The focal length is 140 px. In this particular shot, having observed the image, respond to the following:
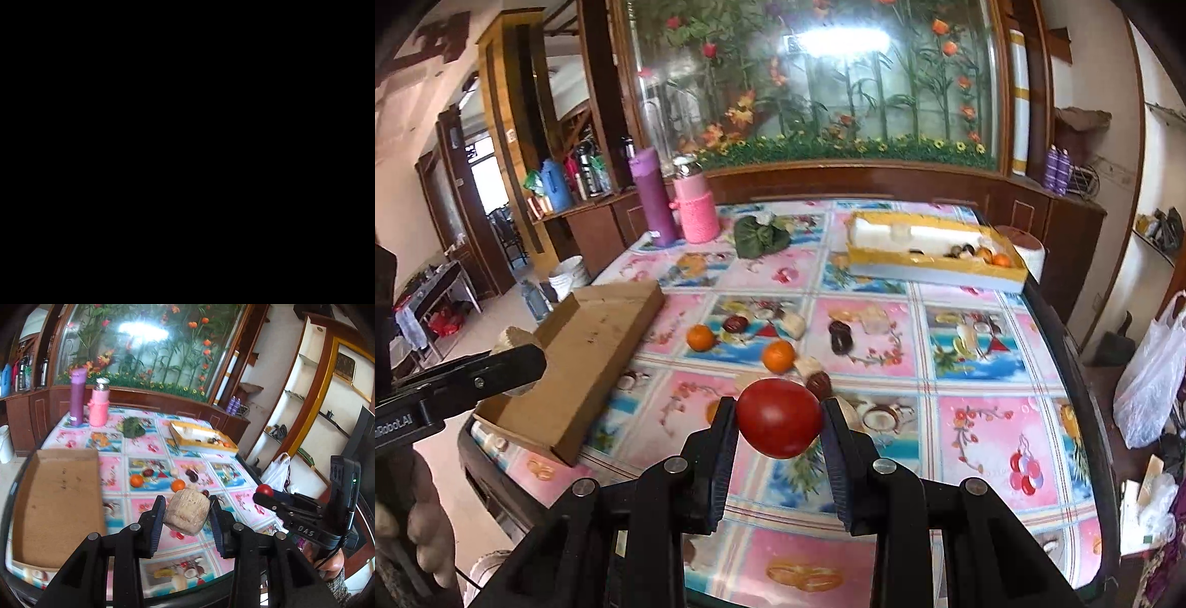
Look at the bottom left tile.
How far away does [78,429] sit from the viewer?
428mm

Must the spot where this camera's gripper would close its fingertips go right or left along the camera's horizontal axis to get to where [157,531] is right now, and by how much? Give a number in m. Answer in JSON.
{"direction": "left", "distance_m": 0.020}

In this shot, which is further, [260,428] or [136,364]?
[260,428]

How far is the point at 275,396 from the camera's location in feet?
4.585

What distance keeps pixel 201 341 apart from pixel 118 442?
1.456m

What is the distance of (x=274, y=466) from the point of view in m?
1.104

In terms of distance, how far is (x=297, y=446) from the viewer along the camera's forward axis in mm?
1117

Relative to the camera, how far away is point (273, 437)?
1.295 meters

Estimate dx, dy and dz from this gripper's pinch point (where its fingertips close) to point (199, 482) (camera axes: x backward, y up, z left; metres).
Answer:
(-0.304, -0.029, -0.038)

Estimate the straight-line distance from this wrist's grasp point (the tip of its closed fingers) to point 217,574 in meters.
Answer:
0.216

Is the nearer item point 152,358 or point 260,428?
point 152,358

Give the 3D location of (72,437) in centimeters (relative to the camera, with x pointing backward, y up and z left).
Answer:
(-38.5, 8.4, 40.0)

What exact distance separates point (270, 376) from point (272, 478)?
134.6 centimetres

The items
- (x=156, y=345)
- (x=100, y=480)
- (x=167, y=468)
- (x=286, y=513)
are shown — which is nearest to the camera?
(x=286, y=513)

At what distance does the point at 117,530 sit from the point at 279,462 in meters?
1.323

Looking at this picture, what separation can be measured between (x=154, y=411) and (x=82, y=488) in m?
1.290

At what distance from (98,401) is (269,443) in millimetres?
1628

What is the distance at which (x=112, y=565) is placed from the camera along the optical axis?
15.6cm

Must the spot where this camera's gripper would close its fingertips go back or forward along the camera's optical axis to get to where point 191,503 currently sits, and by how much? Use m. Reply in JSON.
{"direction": "back", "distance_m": 0.025}

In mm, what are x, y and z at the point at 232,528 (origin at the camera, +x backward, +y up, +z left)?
(-77, -40, -27)

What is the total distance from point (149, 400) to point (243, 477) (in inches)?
46.57

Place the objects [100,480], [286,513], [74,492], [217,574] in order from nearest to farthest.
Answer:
[286,513]
[217,574]
[74,492]
[100,480]

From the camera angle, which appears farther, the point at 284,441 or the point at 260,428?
the point at 260,428

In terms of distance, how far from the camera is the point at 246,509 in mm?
401

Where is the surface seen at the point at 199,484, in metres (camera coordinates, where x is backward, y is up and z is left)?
(-0.429, -0.068, -0.039)

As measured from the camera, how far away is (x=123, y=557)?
0.053 metres

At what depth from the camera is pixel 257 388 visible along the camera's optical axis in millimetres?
1568
